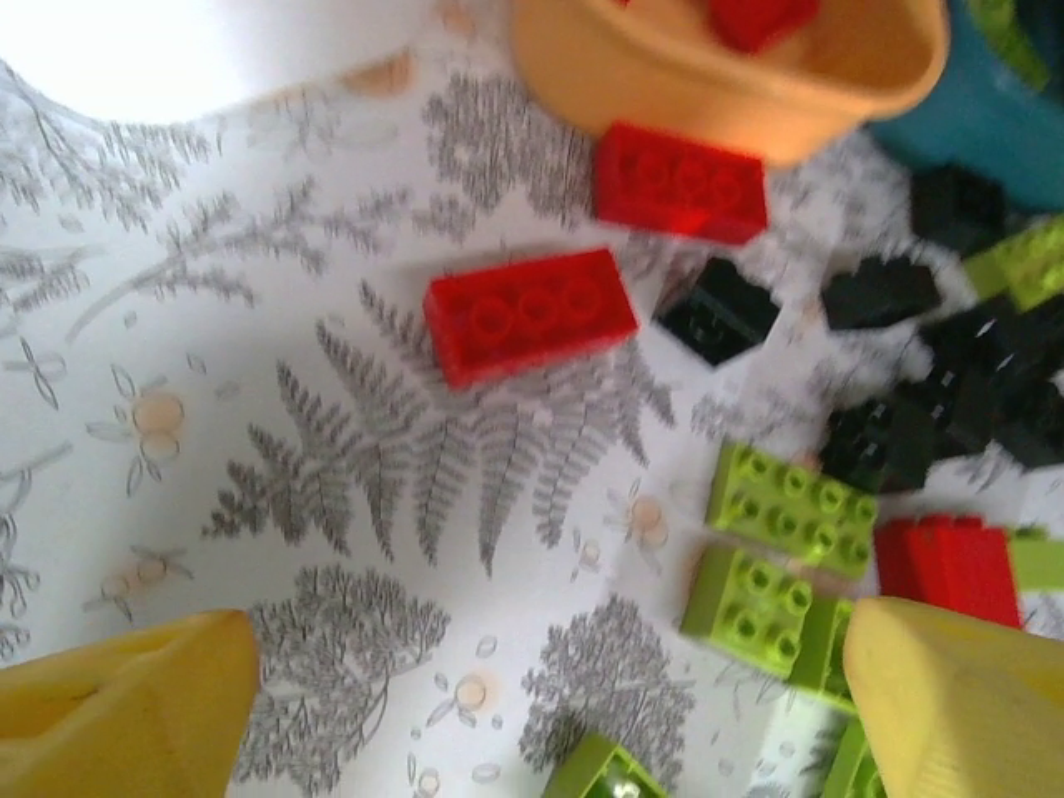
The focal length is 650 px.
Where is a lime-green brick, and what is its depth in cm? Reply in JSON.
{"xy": [788, 507], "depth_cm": 23.1}
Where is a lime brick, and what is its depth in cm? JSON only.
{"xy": [818, 674], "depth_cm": 20.6}
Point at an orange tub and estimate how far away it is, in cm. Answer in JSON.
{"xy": [644, 62], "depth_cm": 20.4}
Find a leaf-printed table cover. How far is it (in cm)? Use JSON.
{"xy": [235, 431], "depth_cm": 18.9}
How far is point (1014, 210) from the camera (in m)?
0.32
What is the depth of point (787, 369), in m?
0.26
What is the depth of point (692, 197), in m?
0.24
